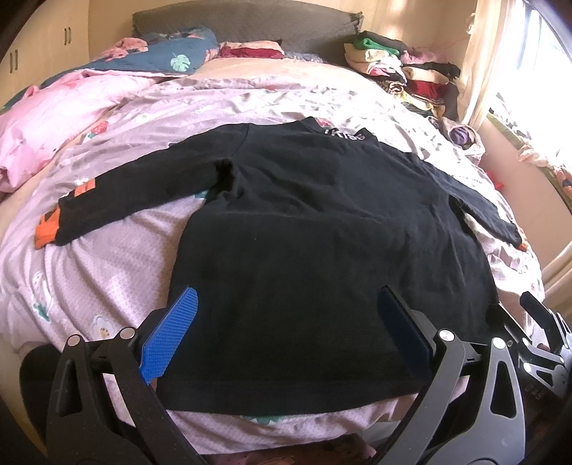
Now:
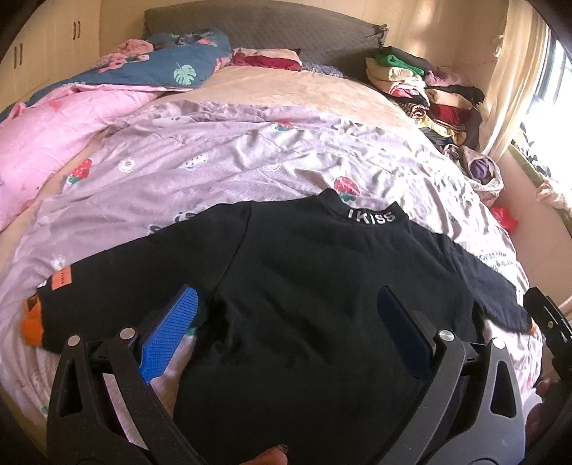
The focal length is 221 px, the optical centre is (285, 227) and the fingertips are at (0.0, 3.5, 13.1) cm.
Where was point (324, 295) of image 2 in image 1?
[309, 172]
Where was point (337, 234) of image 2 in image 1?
[315, 140]
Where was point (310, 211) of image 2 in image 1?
[294, 129]
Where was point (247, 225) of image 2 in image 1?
[247, 134]
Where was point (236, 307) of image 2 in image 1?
[240, 171]
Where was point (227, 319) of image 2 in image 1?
[233, 176]
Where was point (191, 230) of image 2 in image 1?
[203, 139]
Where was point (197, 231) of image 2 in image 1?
[208, 139]
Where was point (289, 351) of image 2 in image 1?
[284, 202]
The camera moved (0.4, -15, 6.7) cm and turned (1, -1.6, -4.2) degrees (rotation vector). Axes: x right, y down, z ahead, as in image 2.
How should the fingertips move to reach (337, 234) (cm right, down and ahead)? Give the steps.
In image 1: (315, 140)
Lens distortion: too large to triangulate
Depth ≈ 29.6 cm
Right of the camera = (x − centre x) × depth ÷ focal length = (337 − 285) × 29.6 ÷ 221 = 7.0 cm
Down from the camera = (y − centre y) × depth ÷ focal length = (234 − 227) × 29.6 ÷ 221 = 0.9 cm
From the fingertips = (right, down, depth) − fingertips = (7.0, 0.9, 29.6) − (0.0, 3.5, 13.1) = (7.0, -2.6, 16.5) cm
If I closed now, would that point be between the fingertips? no
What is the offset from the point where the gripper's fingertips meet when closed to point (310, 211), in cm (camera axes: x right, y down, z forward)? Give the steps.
In image 1: (294, 129)
Lens distortion: too large to triangulate
Depth ≈ 31.5 cm
Right of the camera = (x − centre x) × depth ÷ focal length = (310 − 285) × 31.5 ÷ 221 = 3.6 cm
Down from the camera = (y − centre y) × depth ÷ focal length = (211 − 227) × 31.5 ÷ 221 = -2.3 cm
From the fingertips = (right, down, depth) − fingertips = (3.6, -2.3, 31.5) − (0.0, 3.5, 13.1) = (3.6, -5.8, 18.4) cm
If I closed now, would that point be between the fingertips? no
